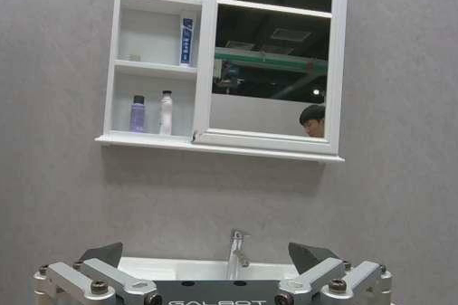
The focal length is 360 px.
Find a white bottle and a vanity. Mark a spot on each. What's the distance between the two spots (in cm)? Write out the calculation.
White bottle: at (165, 111), depth ≈ 114.2 cm
Vanity: at (200, 270), depth ≈ 119.0 cm
Gap across the image ≈ 53.5 cm
Depth gap = 119.0 - 114.2 = 4.8 cm
Total distance = sqrt(gap across the image^2 + depth gap^2) = sqrt(53.5^2 + 4.8^2) = 53.7 cm
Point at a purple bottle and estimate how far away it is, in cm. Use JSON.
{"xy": [136, 113], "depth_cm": 112.0}
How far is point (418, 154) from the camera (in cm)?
131.1
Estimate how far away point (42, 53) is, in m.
1.178
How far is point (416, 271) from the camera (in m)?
1.307
